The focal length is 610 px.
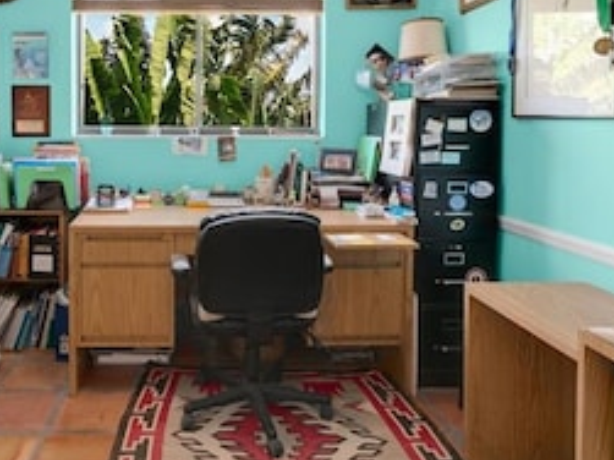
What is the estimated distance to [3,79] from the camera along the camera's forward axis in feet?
11.0

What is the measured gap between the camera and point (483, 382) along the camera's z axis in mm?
2563

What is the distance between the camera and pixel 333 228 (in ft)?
10.1

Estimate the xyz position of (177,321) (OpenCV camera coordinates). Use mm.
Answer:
(-701, 458, 3233)

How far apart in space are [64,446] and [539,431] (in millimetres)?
1841

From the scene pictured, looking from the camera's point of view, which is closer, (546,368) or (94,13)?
(546,368)

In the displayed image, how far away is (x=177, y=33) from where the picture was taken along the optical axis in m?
3.61

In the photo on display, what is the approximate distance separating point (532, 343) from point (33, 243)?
96.9 inches

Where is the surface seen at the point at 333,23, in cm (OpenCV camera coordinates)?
(15, -127, 364)

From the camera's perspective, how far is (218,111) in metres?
3.71

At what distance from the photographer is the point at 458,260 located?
322 cm

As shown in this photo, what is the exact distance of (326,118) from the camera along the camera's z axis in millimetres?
3761

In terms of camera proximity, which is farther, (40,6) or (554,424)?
(40,6)

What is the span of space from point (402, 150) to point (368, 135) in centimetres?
56

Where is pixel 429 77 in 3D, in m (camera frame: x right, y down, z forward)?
(0.59, -0.80, 3.16)

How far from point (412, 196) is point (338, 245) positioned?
0.50m

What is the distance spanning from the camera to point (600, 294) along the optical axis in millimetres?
2338

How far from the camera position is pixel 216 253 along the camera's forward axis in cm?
248

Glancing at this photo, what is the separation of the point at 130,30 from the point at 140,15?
115mm

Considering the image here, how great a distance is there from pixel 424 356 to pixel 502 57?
1500 millimetres

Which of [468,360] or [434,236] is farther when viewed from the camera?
[434,236]
